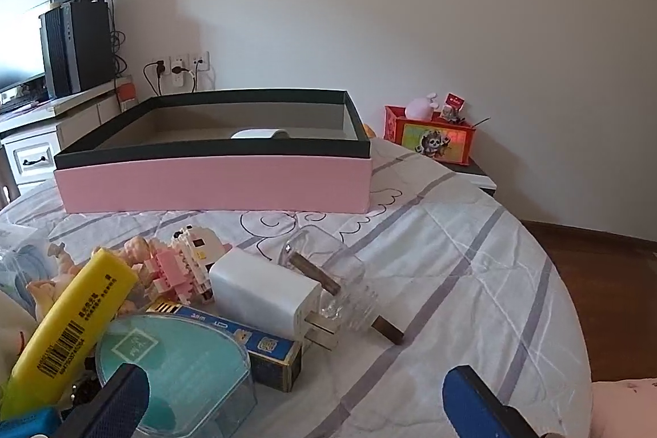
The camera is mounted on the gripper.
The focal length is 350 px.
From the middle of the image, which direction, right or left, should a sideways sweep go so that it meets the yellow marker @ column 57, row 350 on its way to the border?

left

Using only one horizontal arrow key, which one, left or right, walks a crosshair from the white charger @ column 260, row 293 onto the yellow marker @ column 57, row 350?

left

